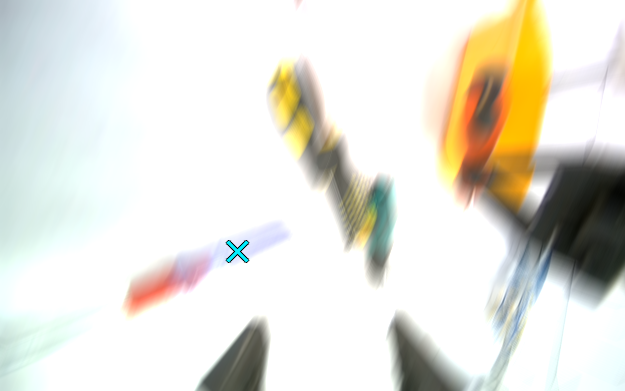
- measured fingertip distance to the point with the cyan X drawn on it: 7.3 cm
